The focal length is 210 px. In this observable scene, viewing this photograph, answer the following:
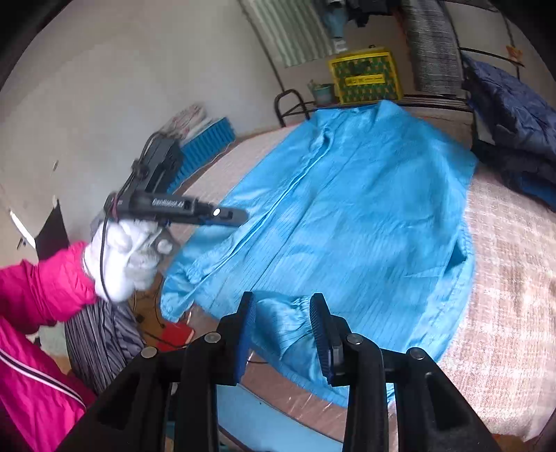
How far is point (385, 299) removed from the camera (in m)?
0.177

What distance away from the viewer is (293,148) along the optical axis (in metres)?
0.500

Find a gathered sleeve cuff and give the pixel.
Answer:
[285, 316]

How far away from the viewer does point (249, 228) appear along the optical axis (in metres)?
0.338

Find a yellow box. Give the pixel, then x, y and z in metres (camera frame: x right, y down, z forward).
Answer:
(365, 76), at (0.418, -0.809, 0.756)

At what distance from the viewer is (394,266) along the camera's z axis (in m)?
0.197

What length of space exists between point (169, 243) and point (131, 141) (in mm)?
2787

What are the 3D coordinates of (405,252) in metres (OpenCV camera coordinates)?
(0.134, 0.012, 0.201)

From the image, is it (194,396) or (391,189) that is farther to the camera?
(391,189)

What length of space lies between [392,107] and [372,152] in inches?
10.02

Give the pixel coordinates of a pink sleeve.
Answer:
(41, 284)

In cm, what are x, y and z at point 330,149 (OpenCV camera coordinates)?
(10.8, -19.8, 42.2)

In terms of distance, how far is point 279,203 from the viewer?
0.357m

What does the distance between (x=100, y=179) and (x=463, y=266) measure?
3.030 metres

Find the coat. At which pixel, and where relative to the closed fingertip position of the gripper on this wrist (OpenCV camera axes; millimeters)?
(365, 208), offset (114, -82, 143)

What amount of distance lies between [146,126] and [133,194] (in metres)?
2.843

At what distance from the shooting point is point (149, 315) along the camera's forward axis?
2.694 ft

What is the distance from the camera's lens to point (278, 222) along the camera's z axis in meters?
0.324

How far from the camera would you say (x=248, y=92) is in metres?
1.693

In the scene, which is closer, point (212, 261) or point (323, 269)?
point (323, 269)

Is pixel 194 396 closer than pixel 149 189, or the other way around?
pixel 194 396
